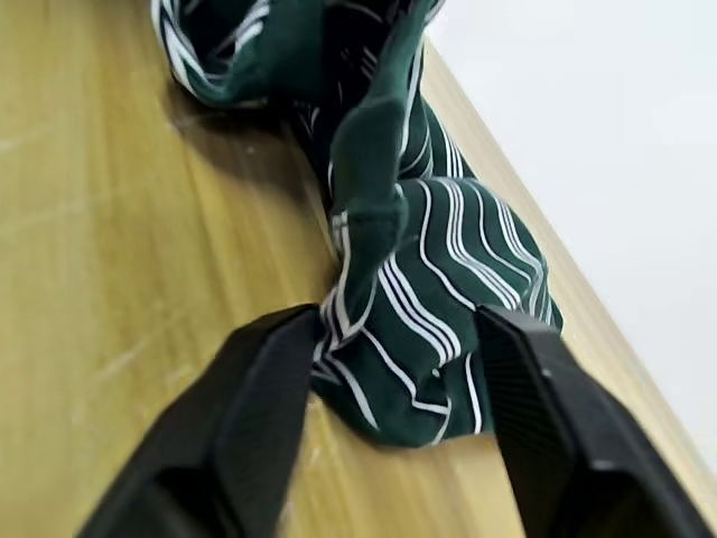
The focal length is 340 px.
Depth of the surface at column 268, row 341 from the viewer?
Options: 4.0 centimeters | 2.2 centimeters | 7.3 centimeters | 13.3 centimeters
7.3 centimeters
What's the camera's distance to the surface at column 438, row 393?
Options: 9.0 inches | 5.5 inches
5.5 inches
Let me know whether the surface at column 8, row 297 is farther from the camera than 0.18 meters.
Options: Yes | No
No
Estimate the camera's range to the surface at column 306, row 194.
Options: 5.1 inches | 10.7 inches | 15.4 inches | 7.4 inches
7.4 inches
